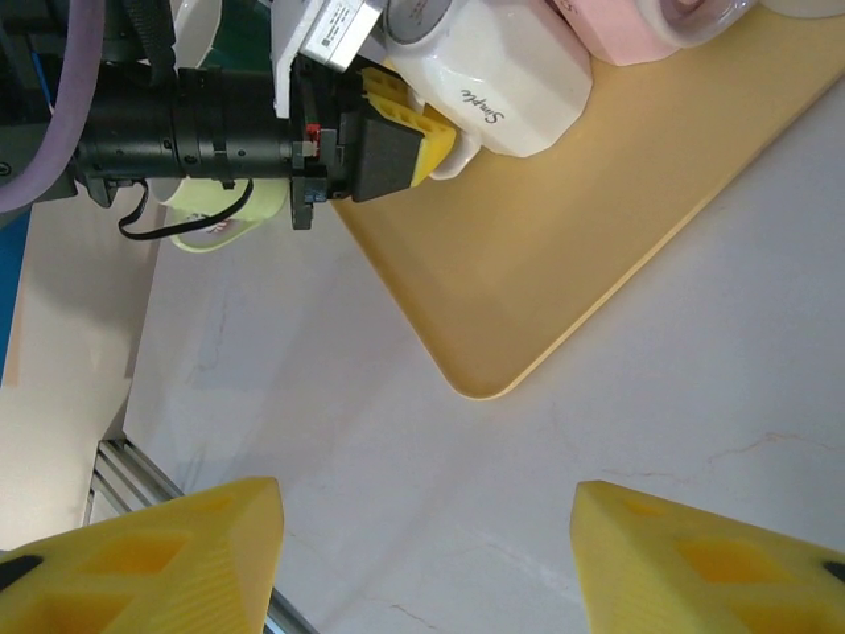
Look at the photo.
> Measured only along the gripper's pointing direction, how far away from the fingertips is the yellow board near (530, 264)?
23.4 centimetres
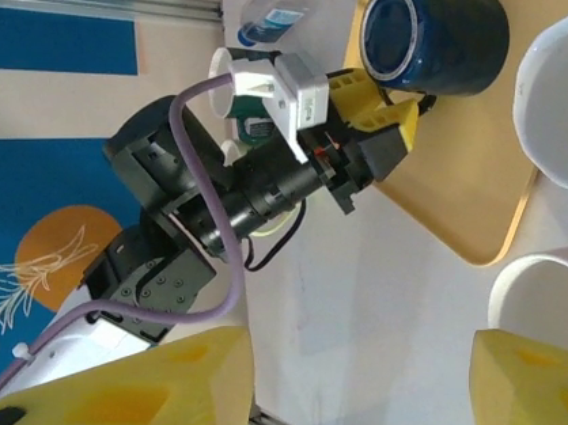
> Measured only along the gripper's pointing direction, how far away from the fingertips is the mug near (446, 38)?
30.9 centimetres
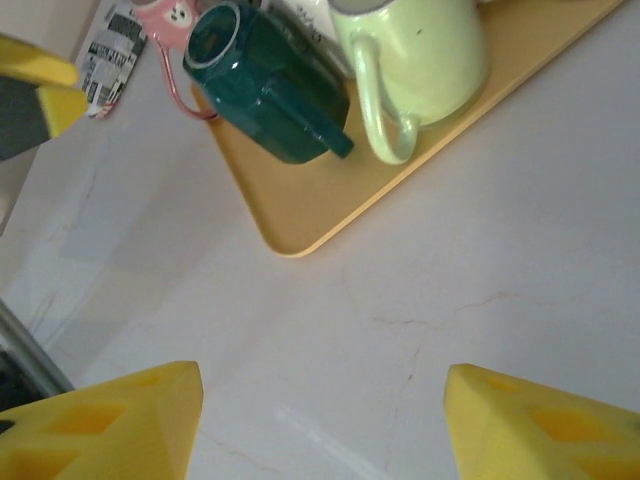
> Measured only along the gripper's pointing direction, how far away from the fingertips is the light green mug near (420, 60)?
17.0 centimetres
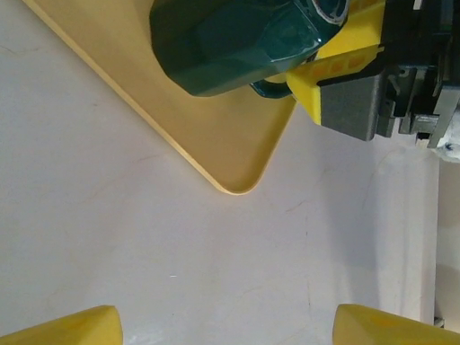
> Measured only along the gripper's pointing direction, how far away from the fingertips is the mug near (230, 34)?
14.9 centimetres
